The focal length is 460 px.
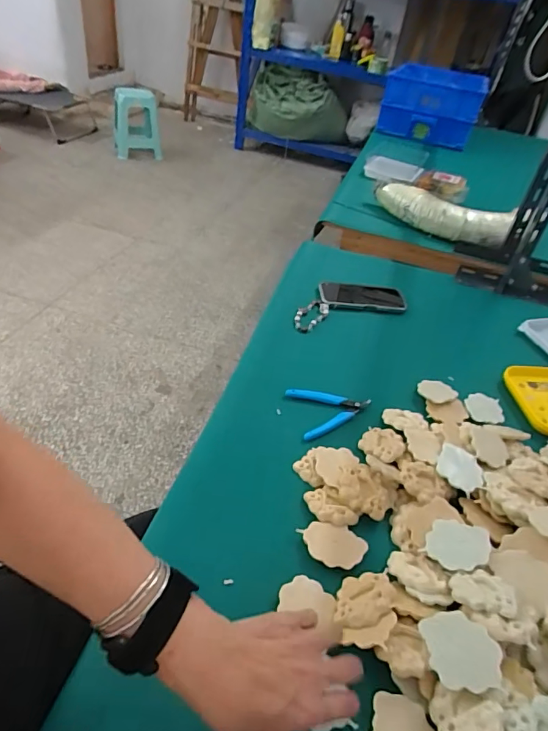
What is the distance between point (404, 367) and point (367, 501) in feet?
1.046

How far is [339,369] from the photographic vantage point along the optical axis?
767 mm

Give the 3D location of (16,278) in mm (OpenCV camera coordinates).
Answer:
(-1124, -380, 2026)

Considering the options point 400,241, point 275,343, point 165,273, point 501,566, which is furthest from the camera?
point 165,273

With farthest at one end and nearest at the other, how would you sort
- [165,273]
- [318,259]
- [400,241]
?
[165,273] → [400,241] → [318,259]

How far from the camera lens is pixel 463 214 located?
1.170m

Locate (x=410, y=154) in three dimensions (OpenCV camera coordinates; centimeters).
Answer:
(47.7, -73.8, 162.2)

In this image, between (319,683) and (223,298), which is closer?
(319,683)

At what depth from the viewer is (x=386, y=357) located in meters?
0.803

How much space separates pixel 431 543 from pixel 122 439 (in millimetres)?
1177

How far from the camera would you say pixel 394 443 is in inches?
24.12

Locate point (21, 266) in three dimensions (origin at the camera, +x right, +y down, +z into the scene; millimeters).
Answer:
(-1155, -453, 2117)

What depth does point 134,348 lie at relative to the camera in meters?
1.819

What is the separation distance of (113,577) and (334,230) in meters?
1.098

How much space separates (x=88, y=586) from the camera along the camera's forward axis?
0.981 feet

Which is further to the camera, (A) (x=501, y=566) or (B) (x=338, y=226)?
(B) (x=338, y=226)

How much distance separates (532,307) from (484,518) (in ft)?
1.911

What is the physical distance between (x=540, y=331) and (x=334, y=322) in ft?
1.326

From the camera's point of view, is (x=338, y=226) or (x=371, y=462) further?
(x=338, y=226)

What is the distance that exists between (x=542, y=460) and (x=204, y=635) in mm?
494

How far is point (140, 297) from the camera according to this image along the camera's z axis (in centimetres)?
208.2

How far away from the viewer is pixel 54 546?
29.1 cm

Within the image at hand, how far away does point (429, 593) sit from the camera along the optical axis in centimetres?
45.4
